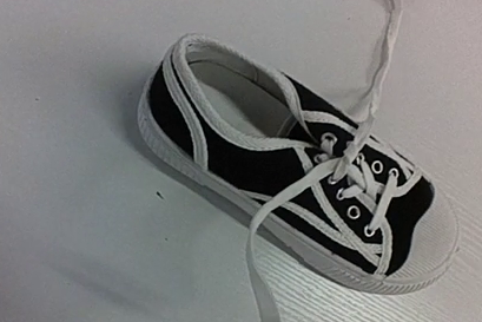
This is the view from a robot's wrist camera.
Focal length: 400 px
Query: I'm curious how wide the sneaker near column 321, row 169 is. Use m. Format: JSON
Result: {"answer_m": 0.079}
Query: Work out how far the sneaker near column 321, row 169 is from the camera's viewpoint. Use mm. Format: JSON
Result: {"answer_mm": 219}
